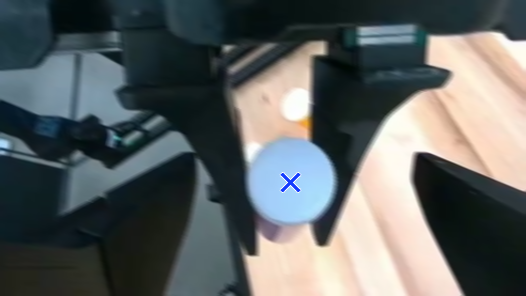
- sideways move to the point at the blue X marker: 0.006 m left.
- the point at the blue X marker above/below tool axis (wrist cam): 0.003 m down.
